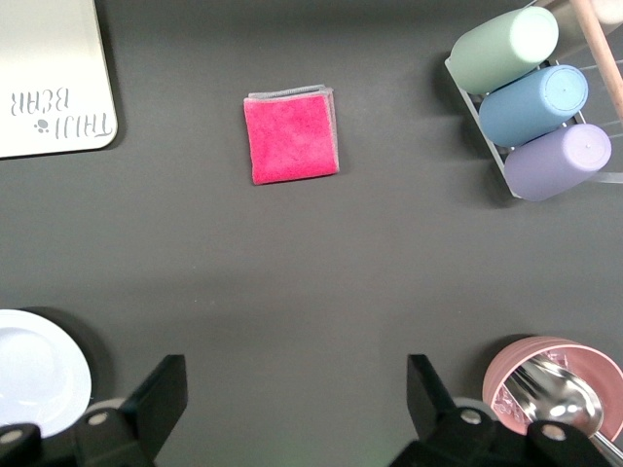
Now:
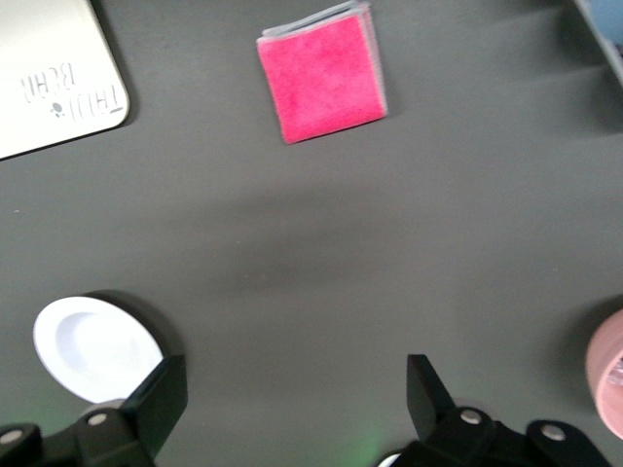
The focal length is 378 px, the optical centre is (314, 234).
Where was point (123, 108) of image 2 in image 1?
[109, 134]
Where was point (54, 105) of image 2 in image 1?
[40, 121]
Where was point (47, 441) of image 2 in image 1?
on the gripper
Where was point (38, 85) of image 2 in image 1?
[29, 102]
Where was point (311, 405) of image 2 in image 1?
[240, 440]
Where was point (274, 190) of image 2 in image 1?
[237, 223]
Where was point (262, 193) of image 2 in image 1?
[225, 224]
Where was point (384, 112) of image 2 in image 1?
[337, 169]
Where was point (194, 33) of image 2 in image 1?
[189, 85]
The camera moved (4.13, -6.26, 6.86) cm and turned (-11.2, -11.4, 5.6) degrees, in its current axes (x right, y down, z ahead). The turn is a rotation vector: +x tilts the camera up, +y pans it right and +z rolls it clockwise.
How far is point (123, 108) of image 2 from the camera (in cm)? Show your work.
In image 1: (109, 134)
Lens distortion: small
Corrected for the turn = (109, 134) rotated by (11.2, 11.4, -5.6) degrees = (176, 79)
Shift in x = 176 − 123 = 53 px
Pixels from centre = 176 − 314 = -138 px
Depth = (focal length × move right − pixels from centre × move ahead) ÷ shift = (378 × 4.13 − (-138) × 6.86) ÷ 53 = (1561.14 − (-946.68)) ÷ 53 = 2507.82 ÷ 53 = 47.3 cm
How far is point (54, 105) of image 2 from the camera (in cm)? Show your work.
In image 1: (40, 121)
Lens distortion: small
Corrected for the turn = (40, 121) rotated by (11.2, 11.4, -5.6) degrees = (115, 77)
Shift in x = 115 − 54 = 61 px
Pixels from centre = 115 − 314 = -199 px
Depth = (focal length × move right − pixels from centre × move ahead) ÷ shift = (378 × 4.13 − (-199) × 6.86) ÷ 61 = (1561.14 − (-1365.14)) ÷ 61 = 2926.28 ÷ 61 = 48.0 cm
